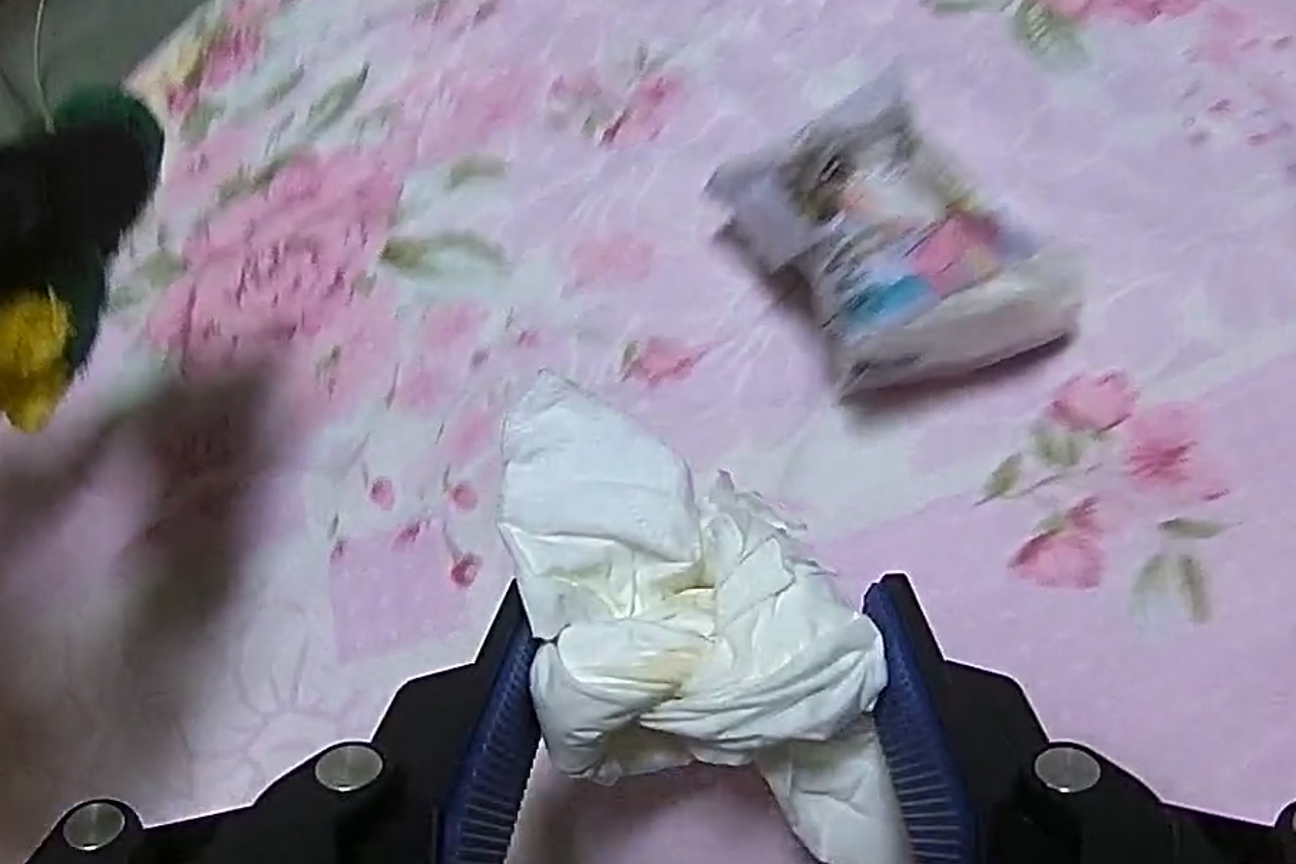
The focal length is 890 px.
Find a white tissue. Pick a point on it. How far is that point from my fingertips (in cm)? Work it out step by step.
Where the fingertips would meet: at (716, 632), depth ~ 12.9 cm
White tissue: at (697, 635), depth ~ 10.3 cm
Ahead = object depth - fingertip depth = 10.3 - 12.9 = -2.6 cm
Right of the fingertips ~ -0.2 cm
Down from the fingertips ~ -0.7 cm
Distance = sqrt(ahead**2 + right**2 + down**2) = sqrt((-2.6)**2 + (-0.2)**2 + (-0.7)**2) = 2.7 cm
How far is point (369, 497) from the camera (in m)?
0.174
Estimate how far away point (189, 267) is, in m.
0.226
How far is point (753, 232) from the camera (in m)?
0.183
